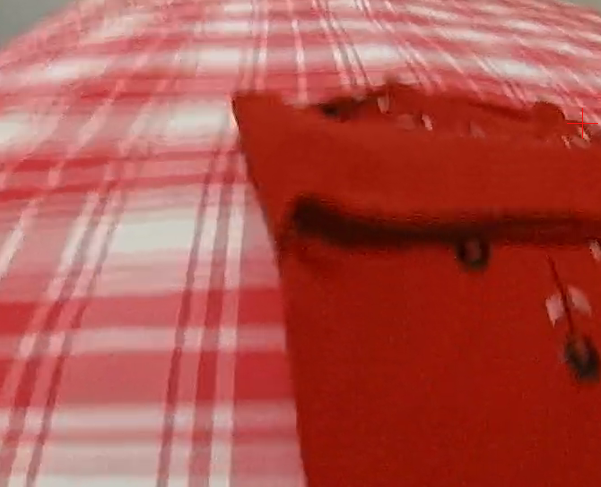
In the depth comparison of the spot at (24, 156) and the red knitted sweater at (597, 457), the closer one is the red knitted sweater at (597, 457).
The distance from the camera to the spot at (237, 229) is 29 centimeters.
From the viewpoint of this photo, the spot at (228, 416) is 19 centimeters away.
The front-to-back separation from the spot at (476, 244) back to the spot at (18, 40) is 49 centimeters.
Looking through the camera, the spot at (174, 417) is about 18 centimeters away.
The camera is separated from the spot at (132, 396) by 19 centimeters.
